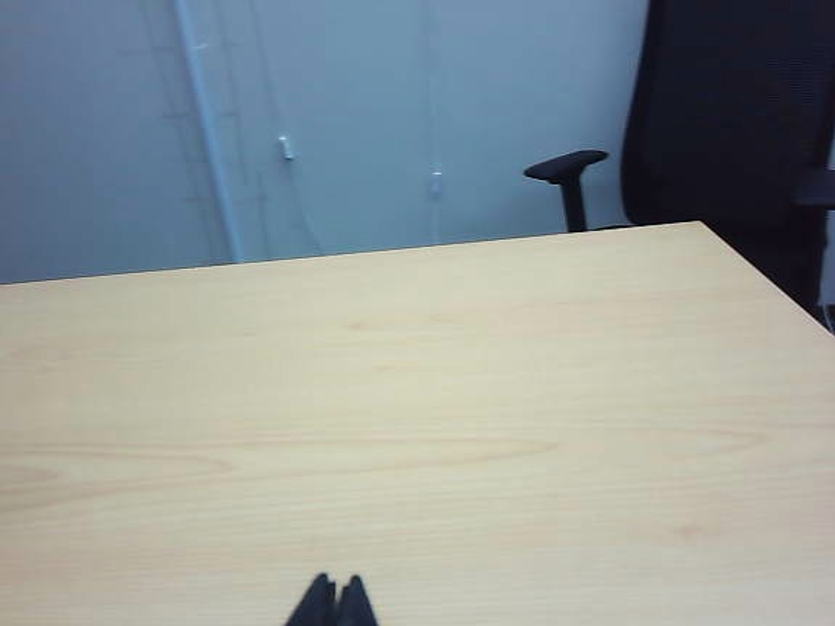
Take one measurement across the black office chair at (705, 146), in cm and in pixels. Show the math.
Real size ≈ 42.0 cm
Opposite edges: (623, 142), (828, 154)
Size in the image = √((828 − 623)² + (154 − 142)²) = 205 px
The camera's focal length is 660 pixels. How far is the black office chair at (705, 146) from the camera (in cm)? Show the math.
Depth = focal length × real size / size in the image = 660 × 42.0 / 205 = 135.2 cm
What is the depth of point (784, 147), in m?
1.28
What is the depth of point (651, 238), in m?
0.66
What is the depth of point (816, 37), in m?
1.22
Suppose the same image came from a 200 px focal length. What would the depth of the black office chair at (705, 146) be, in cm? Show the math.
Depth = focal length × real size / size in the image = 200 × 42.0 / 205 = 41.0 cm
